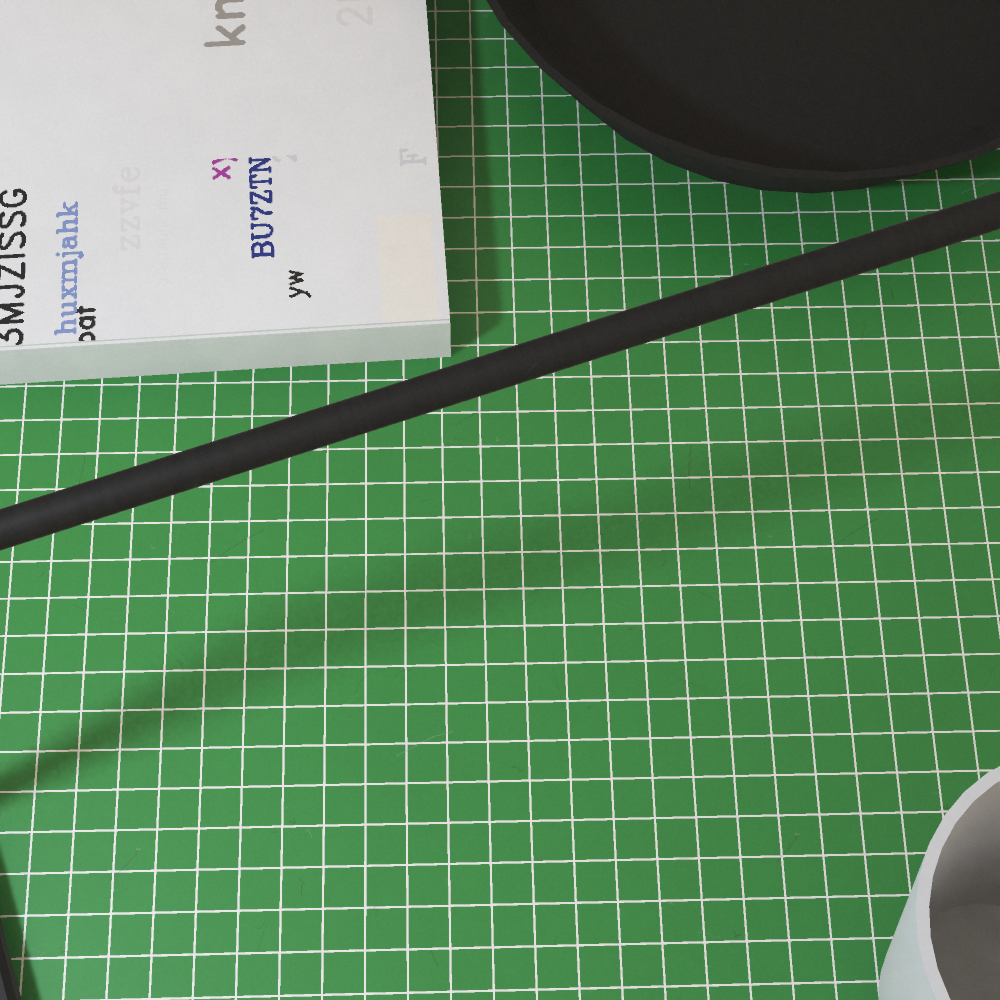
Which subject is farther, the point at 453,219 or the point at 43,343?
the point at 453,219

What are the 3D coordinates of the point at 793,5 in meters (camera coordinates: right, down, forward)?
(0.102, -0.171, 0.663)

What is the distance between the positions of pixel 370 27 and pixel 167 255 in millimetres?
107

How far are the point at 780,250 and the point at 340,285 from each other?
147 mm

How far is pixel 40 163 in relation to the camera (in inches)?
24.03

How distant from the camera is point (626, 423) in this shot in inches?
23.73

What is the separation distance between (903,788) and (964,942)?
47 millimetres

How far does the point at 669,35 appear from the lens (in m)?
0.657

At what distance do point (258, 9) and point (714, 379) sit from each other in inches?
7.71

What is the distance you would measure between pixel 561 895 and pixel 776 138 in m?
0.264

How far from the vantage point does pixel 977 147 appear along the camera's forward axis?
59.3 centimetres

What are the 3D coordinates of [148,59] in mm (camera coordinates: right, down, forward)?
(-115, -144, 627)

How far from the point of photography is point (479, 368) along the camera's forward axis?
0.410m

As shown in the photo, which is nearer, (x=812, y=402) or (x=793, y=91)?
(x=812, y=402)

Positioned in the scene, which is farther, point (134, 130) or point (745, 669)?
point (134, 130)

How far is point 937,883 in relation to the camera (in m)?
0.499

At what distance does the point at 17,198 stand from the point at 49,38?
6.2 cm

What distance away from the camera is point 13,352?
58.6 cm

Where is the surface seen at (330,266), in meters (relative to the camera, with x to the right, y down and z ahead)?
(-0.053, -0.073, 0.597)

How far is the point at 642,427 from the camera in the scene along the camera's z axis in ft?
1.976

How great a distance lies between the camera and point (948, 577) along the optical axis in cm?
58.4
